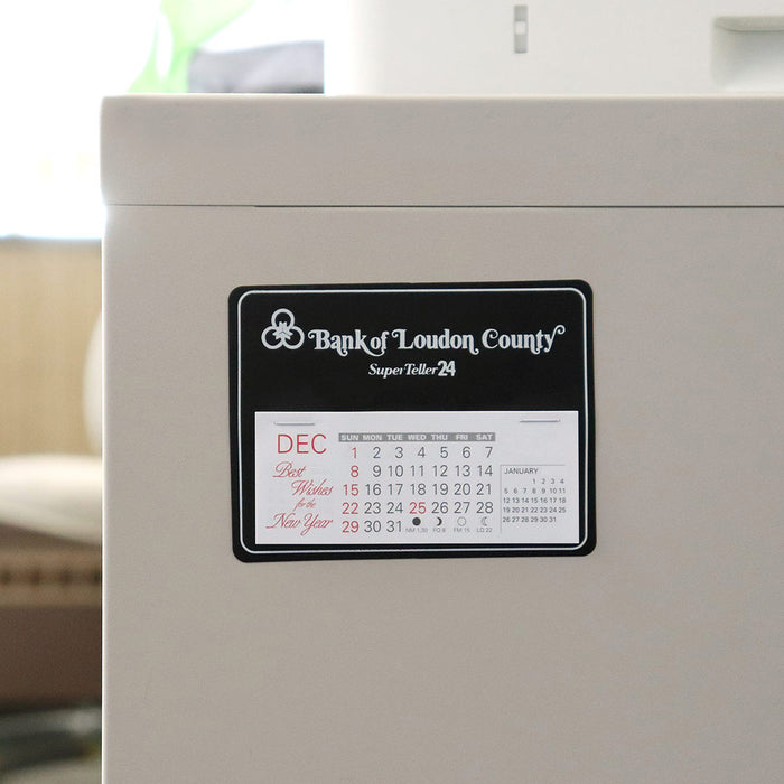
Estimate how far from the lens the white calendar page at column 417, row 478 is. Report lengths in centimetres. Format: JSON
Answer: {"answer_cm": 37.4}
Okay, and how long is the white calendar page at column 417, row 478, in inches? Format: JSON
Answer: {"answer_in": 3.3}
